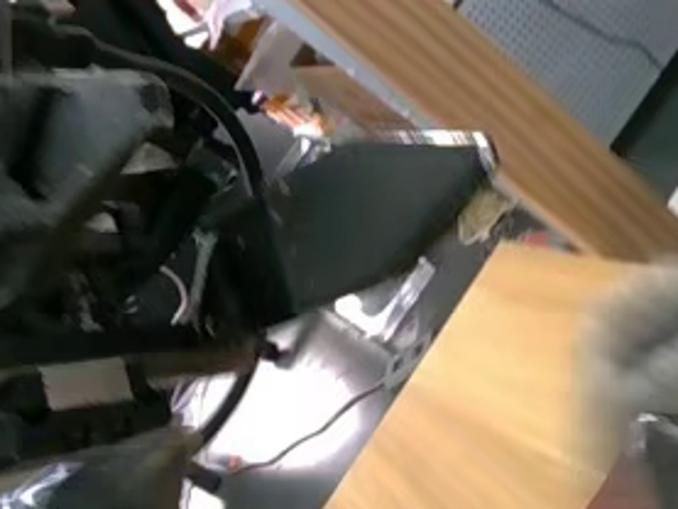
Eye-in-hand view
Q1. Camera-to-surface at [35, 321] range? I need it in m. Number only.
A1. 0.170

Q2. Camera-to-surface at [3, 466] range? I need it in m. Number only.
A2. 0.163

Q3. Camera-to-surface at [314, 272] range? I need it in m. Number only.
A3. 0.165

Q4. Camera-to-surface at [42, 96] range? I need it in m. Number only.
A4. 0.137

Q5. Camera-to-surface at [99, 192] range? I need it in m. Number only.
A5. 0.135

Q6. Camera-to-surface at [194, 245] range? I need it in m. Number only.
A6. 0.183

